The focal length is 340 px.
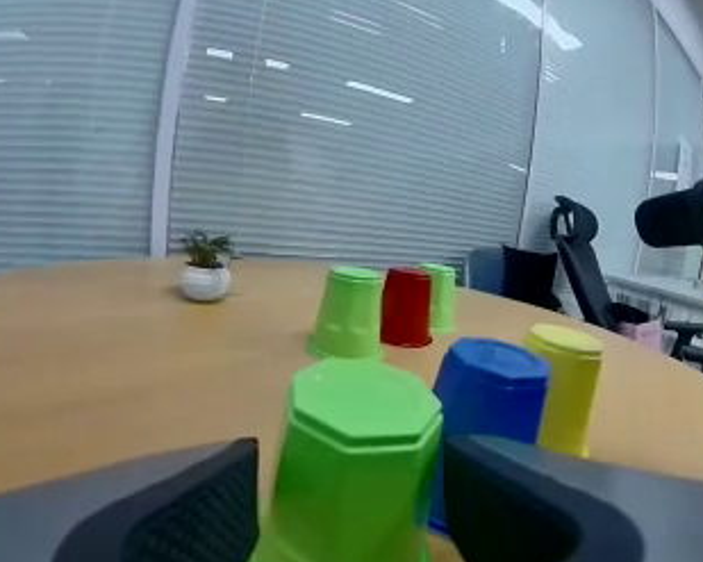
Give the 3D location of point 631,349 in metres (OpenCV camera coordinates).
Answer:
(0.415, 0.104, 0.418)

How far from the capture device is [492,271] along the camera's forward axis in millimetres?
1004

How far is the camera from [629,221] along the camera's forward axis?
58.27 inches

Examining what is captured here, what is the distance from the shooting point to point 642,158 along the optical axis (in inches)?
56.54

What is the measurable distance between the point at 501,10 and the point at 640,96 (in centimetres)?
112.4

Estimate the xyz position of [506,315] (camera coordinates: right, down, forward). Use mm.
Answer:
(258, 58, 540)

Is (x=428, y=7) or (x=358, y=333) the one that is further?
(x=428, y=7)

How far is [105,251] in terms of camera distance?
65.0cm

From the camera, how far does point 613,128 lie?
1.264 meters

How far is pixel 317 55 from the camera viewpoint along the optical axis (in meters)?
0.733

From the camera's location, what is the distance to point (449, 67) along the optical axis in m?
0.870

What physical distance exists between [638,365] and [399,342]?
1.044 feet

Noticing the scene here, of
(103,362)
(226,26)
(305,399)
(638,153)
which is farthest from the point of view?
(638,153)

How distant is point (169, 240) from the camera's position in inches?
28.00

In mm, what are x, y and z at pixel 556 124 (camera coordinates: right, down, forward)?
(758, -586, 1087)

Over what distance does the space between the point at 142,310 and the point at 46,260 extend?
49.1 cm

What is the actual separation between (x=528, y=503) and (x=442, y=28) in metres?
1.116

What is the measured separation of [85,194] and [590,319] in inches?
53.05

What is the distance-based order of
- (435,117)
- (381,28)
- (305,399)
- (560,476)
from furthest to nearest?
(435,117) > (381,28) > (305,399) > (560,476)

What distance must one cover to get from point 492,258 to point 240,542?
1058 mm

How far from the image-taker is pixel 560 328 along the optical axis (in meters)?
0.197

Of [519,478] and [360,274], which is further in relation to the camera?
[360,274]

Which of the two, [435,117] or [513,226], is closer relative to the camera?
[435,117]
